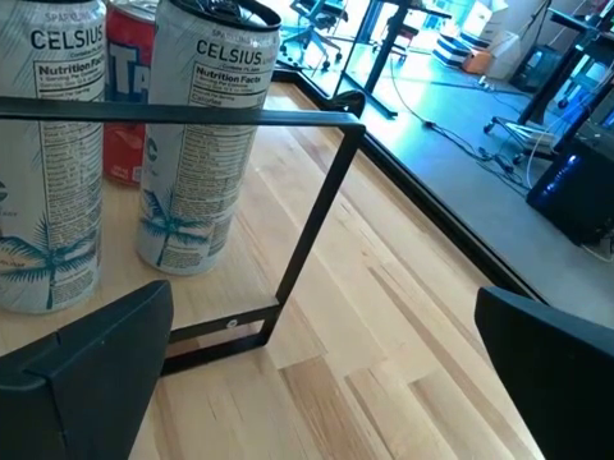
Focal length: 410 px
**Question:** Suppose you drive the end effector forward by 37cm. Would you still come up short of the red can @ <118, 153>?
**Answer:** No.

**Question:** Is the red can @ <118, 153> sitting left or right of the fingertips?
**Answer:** Left.

